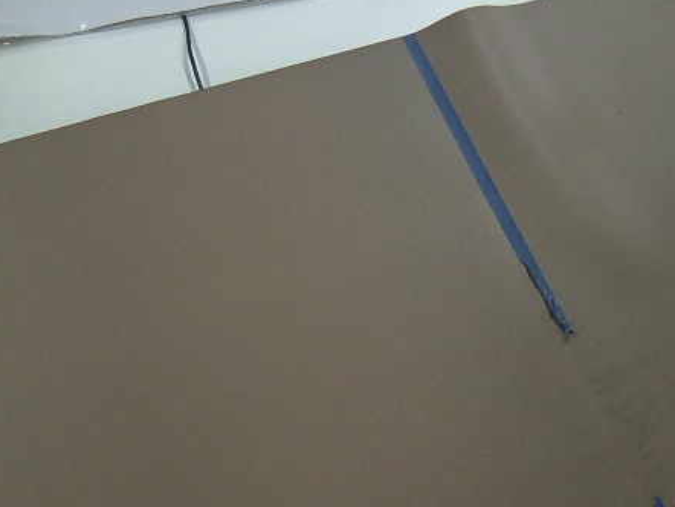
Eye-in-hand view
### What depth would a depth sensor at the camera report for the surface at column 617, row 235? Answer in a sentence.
It's roughly 474mm from the lens.

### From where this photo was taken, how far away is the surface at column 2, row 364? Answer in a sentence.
It's roughly 420mm from the lens.

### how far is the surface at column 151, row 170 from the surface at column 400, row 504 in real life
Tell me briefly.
266mm

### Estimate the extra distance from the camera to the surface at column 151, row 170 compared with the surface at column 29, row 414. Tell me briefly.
By about 70mm.

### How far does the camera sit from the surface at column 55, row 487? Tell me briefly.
Estimated at 393mm.

